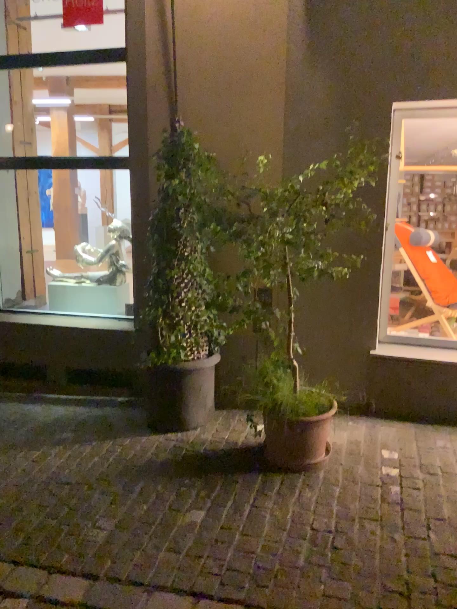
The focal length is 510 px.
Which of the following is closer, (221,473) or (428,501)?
(428,501)

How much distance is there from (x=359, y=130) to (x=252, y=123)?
2.55ft

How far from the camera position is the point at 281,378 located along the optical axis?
2.97 metres

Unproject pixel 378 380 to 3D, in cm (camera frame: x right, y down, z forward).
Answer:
(112, 62, 377)

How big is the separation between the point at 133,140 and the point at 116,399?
2115mm

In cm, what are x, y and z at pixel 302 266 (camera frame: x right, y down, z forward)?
(37, -15, 249)

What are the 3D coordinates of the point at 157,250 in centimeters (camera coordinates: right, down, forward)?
(-49, -33, 352)

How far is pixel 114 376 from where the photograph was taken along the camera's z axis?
4.52 m

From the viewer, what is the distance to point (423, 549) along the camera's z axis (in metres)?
2.35

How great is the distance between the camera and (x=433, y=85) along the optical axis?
3.40 m

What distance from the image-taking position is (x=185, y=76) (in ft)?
12.5

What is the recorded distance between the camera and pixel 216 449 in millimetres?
3137

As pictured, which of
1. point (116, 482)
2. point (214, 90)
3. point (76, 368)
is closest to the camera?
point (116, 482)

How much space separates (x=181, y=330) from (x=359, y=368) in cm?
140

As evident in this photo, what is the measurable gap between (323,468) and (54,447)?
5.82ft

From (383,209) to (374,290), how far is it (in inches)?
23.9

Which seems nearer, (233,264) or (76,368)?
(233,264)

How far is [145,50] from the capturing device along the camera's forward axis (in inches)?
151

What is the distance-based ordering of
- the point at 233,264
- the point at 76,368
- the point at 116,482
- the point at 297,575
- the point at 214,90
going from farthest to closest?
the point at 76,368
the point at 214,90
the point at 233,264
the point at 116,482
the point at 297,575

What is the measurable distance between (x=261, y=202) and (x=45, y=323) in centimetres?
269

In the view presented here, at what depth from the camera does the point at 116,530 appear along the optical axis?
253cm

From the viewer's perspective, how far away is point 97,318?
4.50 metres

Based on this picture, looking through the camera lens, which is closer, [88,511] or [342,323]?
[88,511]
